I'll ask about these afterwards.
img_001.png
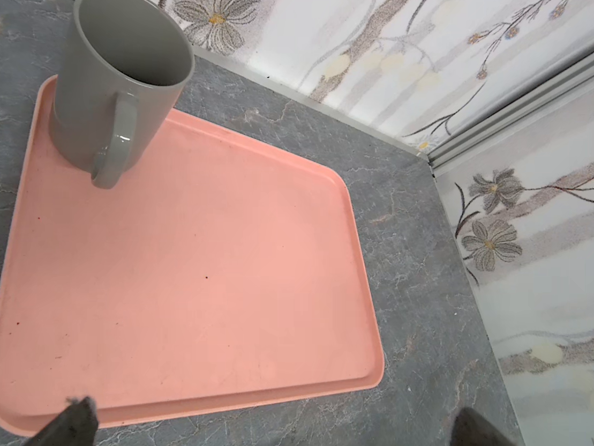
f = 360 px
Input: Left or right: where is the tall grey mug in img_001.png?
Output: left
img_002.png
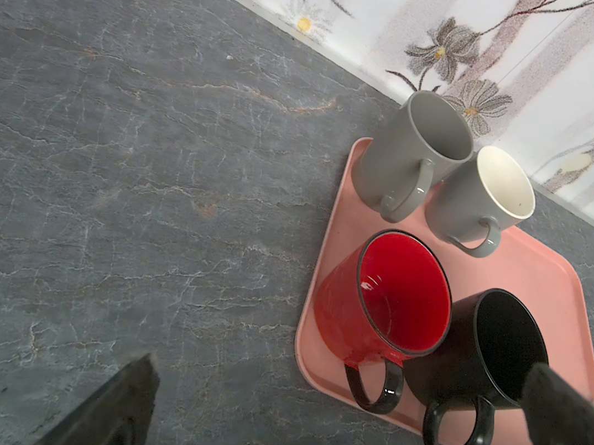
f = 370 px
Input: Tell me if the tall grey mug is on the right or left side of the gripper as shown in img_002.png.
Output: right
